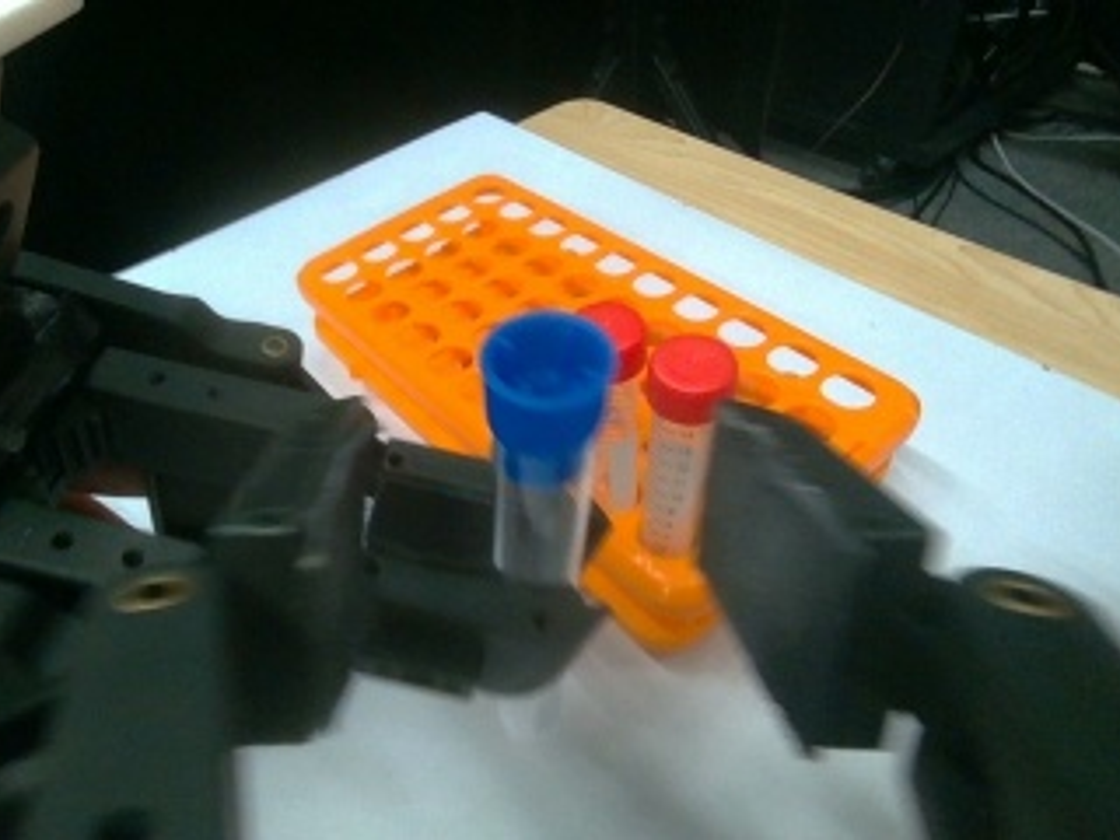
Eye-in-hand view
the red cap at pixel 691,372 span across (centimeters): 1.9
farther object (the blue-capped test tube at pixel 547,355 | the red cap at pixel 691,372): red cap
